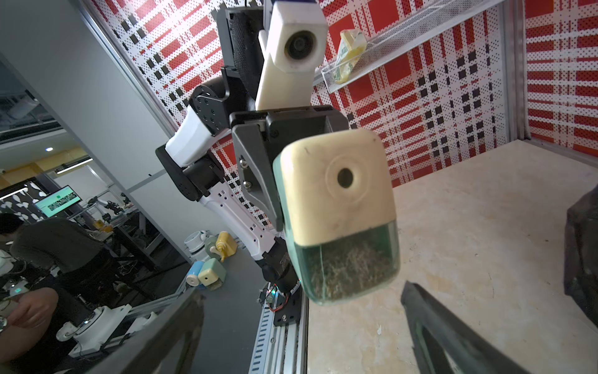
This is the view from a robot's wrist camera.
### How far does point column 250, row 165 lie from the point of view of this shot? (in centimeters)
15.7 centimetres.

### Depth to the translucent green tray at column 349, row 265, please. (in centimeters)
10.0 centimetres.

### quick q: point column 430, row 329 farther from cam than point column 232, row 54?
No.

